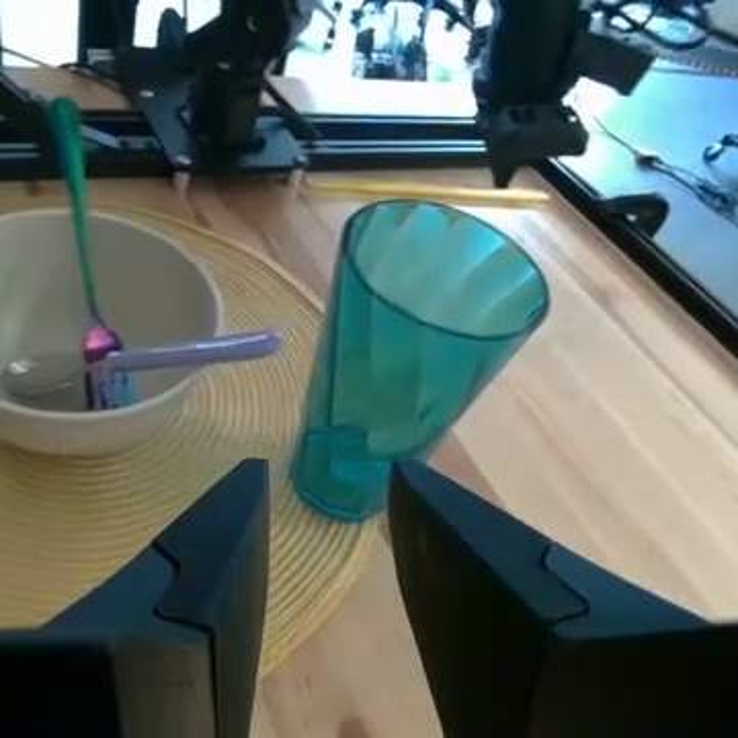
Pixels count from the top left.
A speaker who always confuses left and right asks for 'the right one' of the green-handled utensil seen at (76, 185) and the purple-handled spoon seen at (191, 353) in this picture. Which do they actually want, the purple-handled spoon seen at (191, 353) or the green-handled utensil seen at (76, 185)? The green-handled utensil
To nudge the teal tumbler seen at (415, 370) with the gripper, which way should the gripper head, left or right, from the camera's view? Right
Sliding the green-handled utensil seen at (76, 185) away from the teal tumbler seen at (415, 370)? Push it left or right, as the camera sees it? Left
